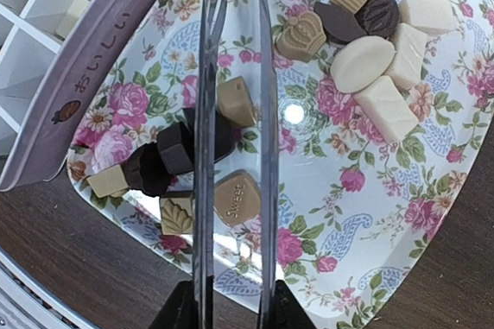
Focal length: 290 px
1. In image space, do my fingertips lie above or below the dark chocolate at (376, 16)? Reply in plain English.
The fingertips appear below the dark chocolate at (376, 16) in the picture.
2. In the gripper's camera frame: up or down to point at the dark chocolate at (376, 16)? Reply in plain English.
Judging by the wrist camera, the tool tip reaches alignment with the dark chocolate at (376, 16) by moving up.
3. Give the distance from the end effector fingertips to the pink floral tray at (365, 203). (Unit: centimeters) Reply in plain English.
The straight-line distance between the gripper tips and the pink floral tray at (365, 203) is 10.4 cm.
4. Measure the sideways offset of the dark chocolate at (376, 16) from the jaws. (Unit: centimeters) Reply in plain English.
For the fingers to line up with the dark chocolate at (376, 16), the hand should shift 8.2 cm to the right.
